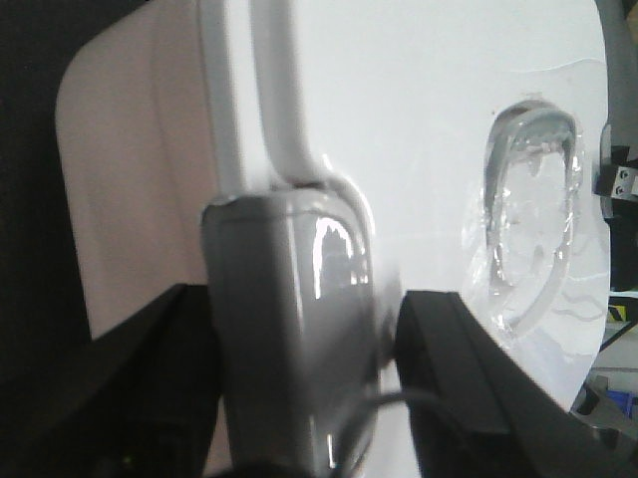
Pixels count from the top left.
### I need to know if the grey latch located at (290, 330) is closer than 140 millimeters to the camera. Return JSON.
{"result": true}

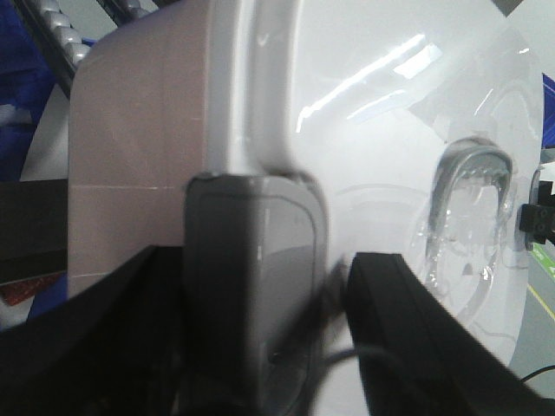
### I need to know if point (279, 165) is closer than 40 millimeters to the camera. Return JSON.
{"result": false}

